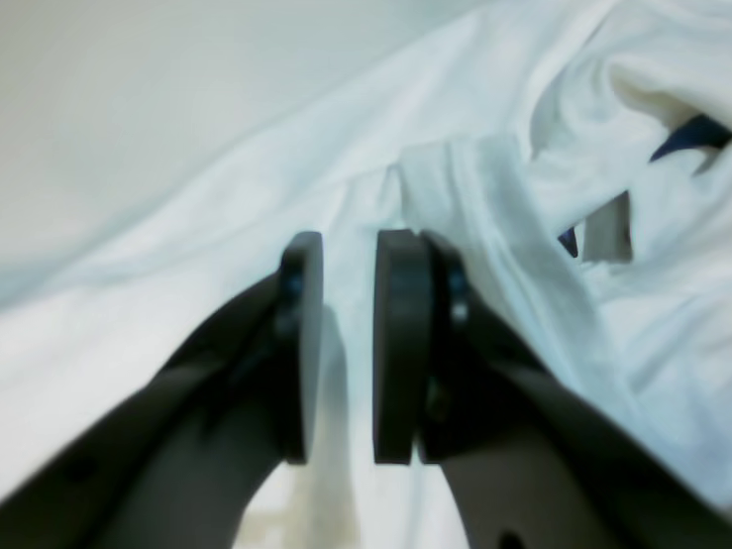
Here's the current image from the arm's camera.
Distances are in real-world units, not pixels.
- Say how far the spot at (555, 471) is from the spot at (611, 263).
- About 15.2 cm
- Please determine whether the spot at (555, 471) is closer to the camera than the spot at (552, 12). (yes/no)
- Yes
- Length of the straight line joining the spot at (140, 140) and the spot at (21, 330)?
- About 7.4 cm
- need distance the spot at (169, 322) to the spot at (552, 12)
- About 18.6 cm
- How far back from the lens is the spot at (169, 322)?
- About 18.0 cm
